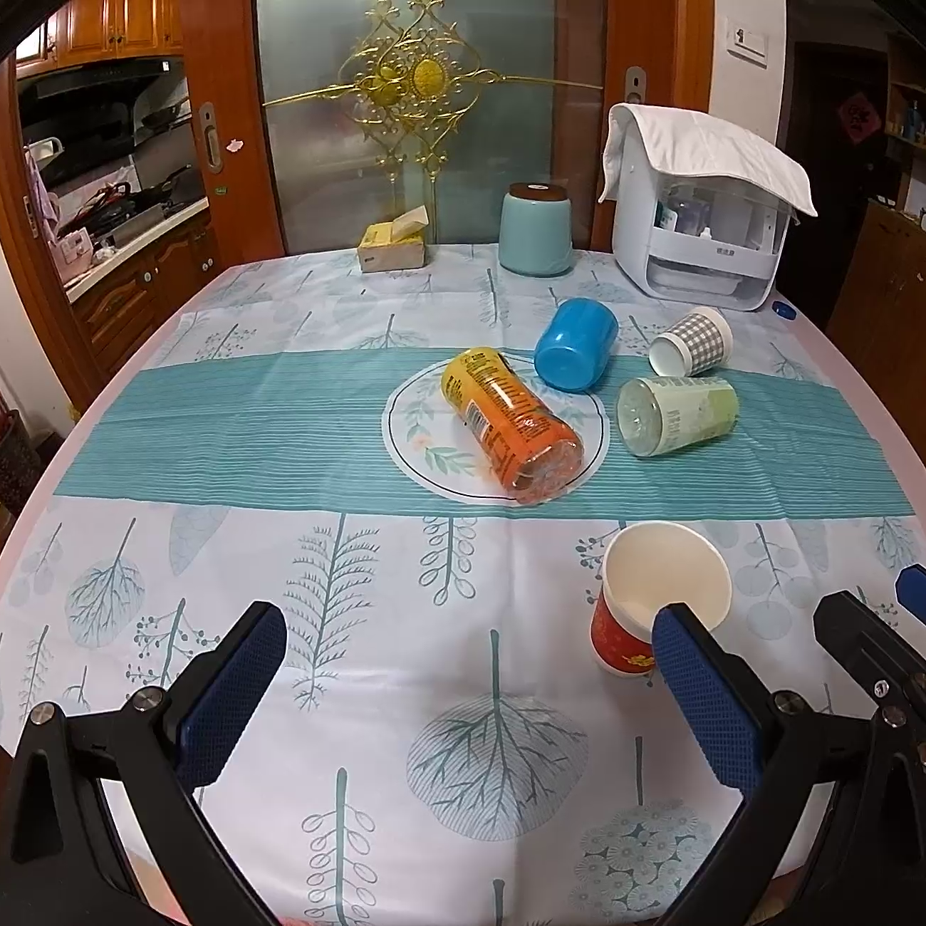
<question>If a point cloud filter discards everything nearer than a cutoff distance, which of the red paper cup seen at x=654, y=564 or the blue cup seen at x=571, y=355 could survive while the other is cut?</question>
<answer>the blue cup</answer>
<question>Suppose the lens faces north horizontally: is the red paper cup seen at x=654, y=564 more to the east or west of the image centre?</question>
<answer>east</answer>
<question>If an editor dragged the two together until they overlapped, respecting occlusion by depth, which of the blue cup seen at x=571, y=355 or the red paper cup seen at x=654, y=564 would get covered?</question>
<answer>the blue cup</answer>
